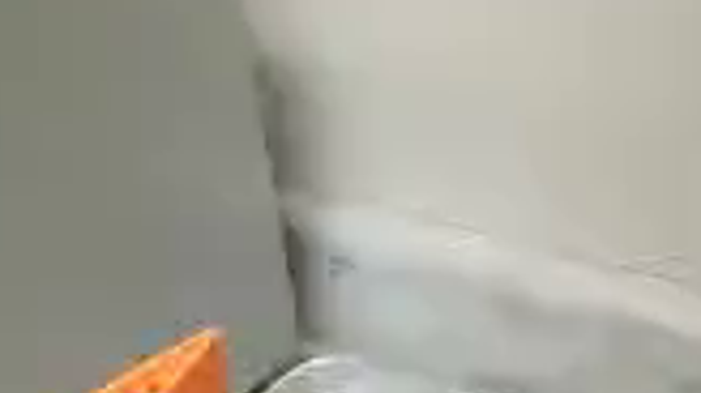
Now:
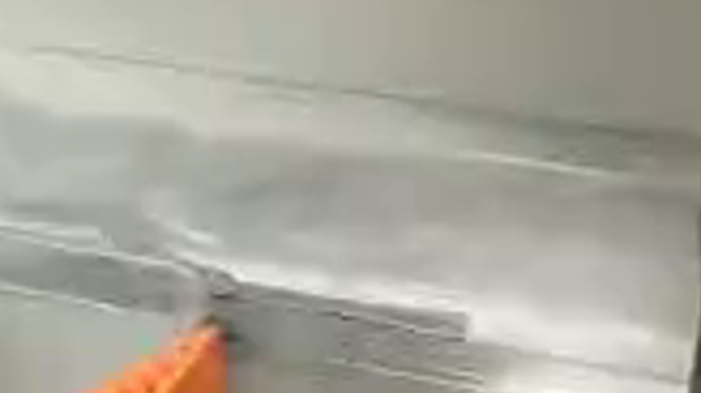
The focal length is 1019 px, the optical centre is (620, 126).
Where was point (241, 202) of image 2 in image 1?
out of view
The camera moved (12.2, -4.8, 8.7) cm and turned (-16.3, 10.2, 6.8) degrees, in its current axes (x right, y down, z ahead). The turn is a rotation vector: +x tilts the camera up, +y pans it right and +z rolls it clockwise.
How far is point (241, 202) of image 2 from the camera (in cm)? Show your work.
Same point in image 1: out of view, so can't triangulate
Depth ≈ 47.5 cm
